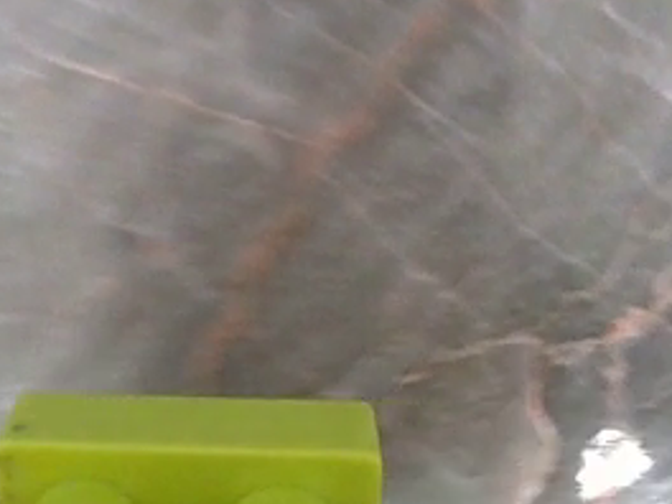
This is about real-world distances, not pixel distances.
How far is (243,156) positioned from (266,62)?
0.011 m

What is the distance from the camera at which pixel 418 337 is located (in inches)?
4.51

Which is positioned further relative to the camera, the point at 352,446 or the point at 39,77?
the point at 39,77

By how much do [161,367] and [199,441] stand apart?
3.6 cm

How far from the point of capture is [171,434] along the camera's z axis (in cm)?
8.3

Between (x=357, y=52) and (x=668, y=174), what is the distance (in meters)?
0.035

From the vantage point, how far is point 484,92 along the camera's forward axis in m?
0.109

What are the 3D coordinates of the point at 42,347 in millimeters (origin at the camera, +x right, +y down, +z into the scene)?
(-35, 11, 116)

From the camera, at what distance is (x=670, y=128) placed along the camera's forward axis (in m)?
0.109

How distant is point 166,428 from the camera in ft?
0.274

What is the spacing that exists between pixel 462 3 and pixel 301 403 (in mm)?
46

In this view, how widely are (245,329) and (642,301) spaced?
0.044 m

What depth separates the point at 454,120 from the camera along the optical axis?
10.9 cm

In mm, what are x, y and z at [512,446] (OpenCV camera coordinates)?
(20, 22, 117)

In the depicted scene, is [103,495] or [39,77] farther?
[39,77]

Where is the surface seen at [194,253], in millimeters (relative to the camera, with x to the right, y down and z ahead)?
(-16, 0, 113)

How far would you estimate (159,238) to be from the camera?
11.3cm

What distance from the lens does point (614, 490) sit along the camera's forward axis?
117mm

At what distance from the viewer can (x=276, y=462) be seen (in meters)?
0.081

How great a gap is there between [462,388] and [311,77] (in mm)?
39
